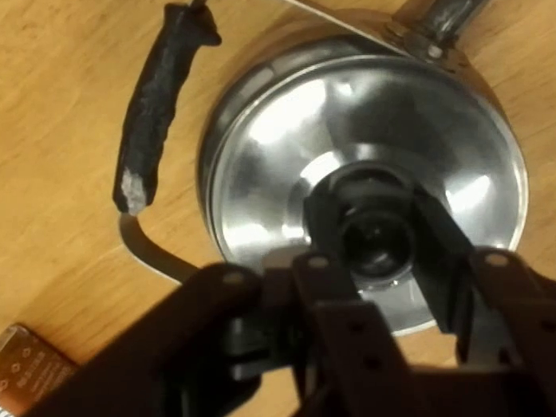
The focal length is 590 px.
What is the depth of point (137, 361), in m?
0.094
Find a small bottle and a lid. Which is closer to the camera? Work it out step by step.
Small bottle: at (20, 369), depth ≈ 29.1 cm
Lid: at (364, 108), depth ≈ 16.6 cm
Comparison: 16.6 < 29.1
Closer to the camera: lid
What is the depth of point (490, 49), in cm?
23.8
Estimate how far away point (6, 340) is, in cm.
30.1
